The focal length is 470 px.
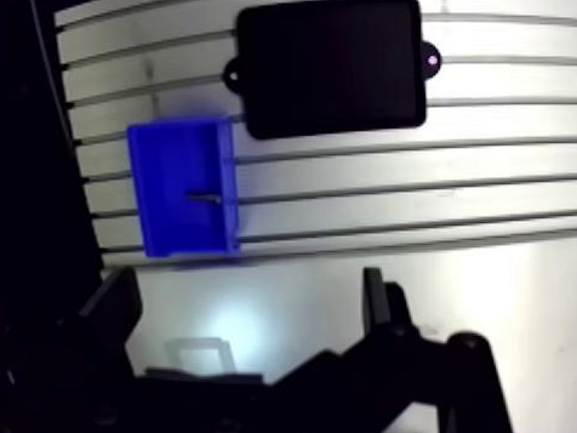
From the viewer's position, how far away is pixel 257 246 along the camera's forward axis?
0.582 meters

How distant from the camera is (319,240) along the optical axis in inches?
22.61

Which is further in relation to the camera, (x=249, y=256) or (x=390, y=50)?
(x=249, y=256)

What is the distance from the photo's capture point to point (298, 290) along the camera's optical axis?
1.919 feet

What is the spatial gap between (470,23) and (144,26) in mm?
377

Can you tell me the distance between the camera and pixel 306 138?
1.744ft

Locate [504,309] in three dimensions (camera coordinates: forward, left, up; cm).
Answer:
(57.5, -29.3, -12.8)

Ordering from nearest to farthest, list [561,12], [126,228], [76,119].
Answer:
[561,12], [76,119], [126,228]

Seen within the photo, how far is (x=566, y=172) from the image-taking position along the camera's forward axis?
1.688ft

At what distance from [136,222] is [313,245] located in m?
0.231

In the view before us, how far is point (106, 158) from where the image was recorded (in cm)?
55.6

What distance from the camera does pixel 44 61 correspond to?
1436 millimetres

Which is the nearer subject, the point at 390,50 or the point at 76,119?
the point at 390,50

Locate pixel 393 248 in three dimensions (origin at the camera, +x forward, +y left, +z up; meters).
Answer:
(0.567, -0.130, -0.039)

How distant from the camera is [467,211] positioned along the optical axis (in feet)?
1.787

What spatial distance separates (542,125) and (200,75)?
41.3 centimetres

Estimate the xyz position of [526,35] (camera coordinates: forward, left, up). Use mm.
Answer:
(464, -275, 215)

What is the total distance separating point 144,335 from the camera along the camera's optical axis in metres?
0.631

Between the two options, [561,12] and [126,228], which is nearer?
[561,12]

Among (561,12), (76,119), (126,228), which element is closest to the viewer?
(561,12)

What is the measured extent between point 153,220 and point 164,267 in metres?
0.096

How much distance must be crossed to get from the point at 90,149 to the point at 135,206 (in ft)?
0.312

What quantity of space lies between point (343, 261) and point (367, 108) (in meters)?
0.187
